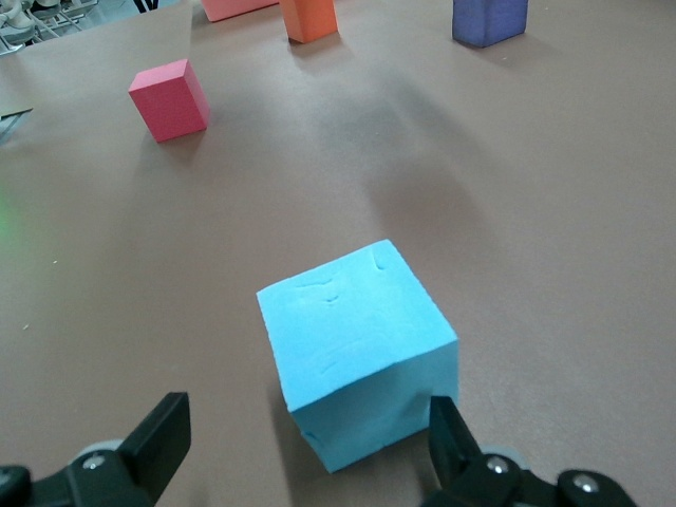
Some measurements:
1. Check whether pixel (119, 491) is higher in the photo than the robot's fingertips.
No.
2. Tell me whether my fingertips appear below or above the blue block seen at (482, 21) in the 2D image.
The fingertips appear below the blue block seen at (482, 21) in the 2D image.
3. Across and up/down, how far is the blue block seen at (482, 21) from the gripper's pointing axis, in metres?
It's 0.164 metres right and 0.275 metres up in the gripper's frame.
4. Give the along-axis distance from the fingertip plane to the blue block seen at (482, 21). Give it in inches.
Around 11.7 inches forward.
